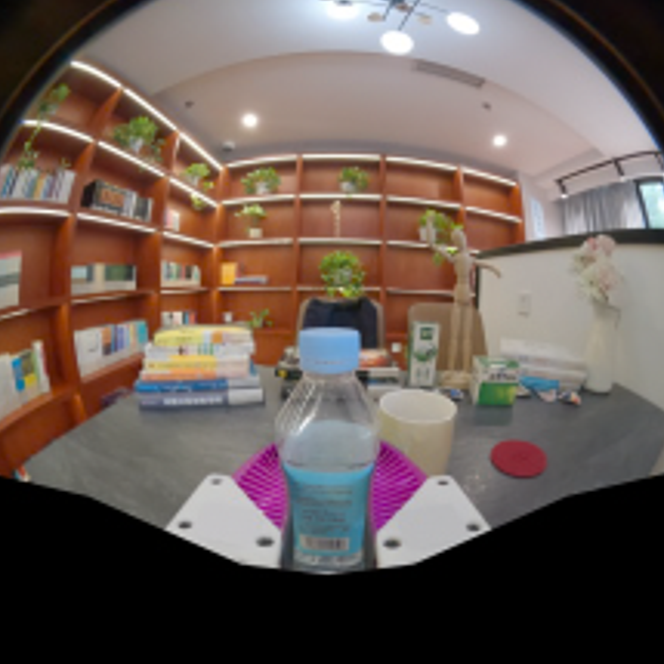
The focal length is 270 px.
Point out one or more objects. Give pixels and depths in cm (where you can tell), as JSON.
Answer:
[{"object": "small red lid", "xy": [520, 458], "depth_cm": 24.6}, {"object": "potted plant", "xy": [344, 285], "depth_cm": 233.1}, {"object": "cream-coloured cup", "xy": [415, 427], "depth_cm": 21.4}, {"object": "clear plastic water bottle", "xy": [328, 455]}]

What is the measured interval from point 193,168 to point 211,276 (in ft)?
3.70

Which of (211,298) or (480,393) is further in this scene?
(211,298)

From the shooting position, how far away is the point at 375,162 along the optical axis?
2.28m

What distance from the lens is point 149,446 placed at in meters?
0.27

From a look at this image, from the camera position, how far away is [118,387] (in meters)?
1.39

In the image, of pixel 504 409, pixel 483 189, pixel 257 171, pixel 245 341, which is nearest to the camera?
pixel 504 409

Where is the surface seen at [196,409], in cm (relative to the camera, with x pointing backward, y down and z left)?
(-39.4, 12.8, 22.4)

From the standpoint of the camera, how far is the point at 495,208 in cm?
237.0

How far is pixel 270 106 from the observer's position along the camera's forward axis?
1.55 m

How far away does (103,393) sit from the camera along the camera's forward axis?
122.2 cm

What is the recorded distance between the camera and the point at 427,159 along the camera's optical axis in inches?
88.14

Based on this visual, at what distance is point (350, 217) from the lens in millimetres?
2441

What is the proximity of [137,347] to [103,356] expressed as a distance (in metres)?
0.35

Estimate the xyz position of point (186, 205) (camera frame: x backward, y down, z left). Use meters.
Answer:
(-2.092, -1.205, 1.382)

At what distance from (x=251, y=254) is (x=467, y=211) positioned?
7.495ft

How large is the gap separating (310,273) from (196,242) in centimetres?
113.7
